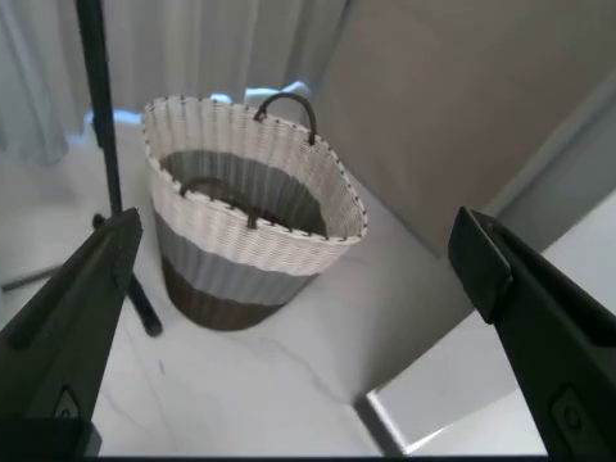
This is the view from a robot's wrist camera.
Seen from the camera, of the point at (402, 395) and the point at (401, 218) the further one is the point at (401, 218).
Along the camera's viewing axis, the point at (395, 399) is 926 mm out.
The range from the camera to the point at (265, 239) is 775 mm.
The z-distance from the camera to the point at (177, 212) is 773 mm.
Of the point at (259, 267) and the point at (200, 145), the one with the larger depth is the point at (200, 145).
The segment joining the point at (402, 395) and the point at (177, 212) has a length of 603 mm.
